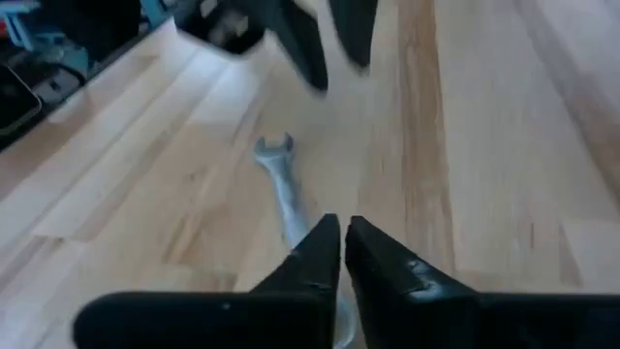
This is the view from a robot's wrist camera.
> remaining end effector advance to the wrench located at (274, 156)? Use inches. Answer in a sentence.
Ignoring sideways offset, the wrench located at (274, 156) is ahead of the fingertips along the approach axis by 3.3 in.
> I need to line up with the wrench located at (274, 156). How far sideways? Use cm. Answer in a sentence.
The side-to-side move that centers the gripper on the wrench located at (274, 156) is 3.4 cm to the left.
